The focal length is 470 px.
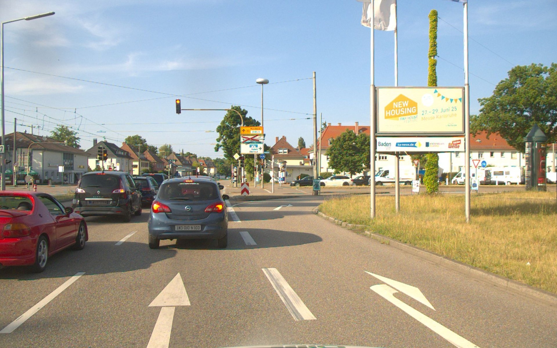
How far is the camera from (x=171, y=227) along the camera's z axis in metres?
9.60

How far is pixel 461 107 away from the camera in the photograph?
15.9 meters

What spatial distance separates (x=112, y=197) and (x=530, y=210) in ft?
53.6

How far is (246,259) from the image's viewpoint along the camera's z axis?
29.2 ft

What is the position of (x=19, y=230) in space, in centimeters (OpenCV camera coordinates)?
(-385, 83, 684)

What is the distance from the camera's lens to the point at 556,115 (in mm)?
55256

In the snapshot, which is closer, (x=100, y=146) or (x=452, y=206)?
(x=452, y=206)

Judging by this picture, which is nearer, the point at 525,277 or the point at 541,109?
the point at 525,277

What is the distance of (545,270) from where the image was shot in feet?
25.7

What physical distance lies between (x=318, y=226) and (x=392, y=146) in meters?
3.64

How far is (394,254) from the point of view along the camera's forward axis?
9748 millimetres

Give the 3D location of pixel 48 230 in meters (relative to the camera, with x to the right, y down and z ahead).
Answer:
(-3.79, 0.91, 7.56)

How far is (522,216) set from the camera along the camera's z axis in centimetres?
1761

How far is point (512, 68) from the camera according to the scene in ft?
176

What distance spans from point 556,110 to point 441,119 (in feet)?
151

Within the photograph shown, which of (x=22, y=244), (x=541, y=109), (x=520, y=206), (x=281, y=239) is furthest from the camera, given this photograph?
(x=541, y=109)

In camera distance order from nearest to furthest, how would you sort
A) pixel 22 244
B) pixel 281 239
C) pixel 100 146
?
pixel 22 244, pixel 281 239, pixel 100 146

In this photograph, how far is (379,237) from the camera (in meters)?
12.3

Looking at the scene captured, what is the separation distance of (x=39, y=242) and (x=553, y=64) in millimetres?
59945

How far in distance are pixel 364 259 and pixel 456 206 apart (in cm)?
1439

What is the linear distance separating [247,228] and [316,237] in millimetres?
2691

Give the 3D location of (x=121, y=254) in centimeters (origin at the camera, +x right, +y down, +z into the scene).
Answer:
(-318, 156, 921)

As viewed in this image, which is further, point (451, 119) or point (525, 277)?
point (451, 119)
